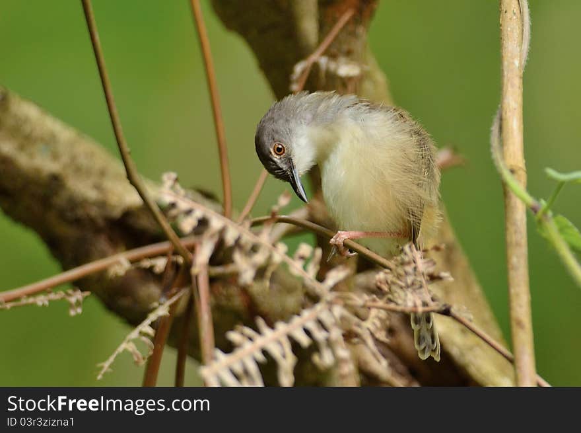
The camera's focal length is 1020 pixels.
Input: In this picture, how far from the camera is the bird near (x=360, y=174)? In meters, please. Just the number.
Output: 0.331
Input: In this picture, how far from the camera is the spot at (x=388, y=112)? In meters, please. Just the number.
Output: 0.341
Input: In this picture, how far from the camera is the spot at (x=512, y=156)? In meters, please. Just the number.
Output: 0.241
Input: In this picture, how far from the camera is the spot at (x=273, y=155)? In meters, please. Just the number.
Output: 0.356
Input: In this picture, how far from the camera is the spot at (x=54, y=229)? In meters, please. Just the number.
Output: 0.375
Input: I want to know how far the bird near (x=360, y=174) is from the spot at (x=273, y=155). In meters, please. Just the number.
Output: 0.039
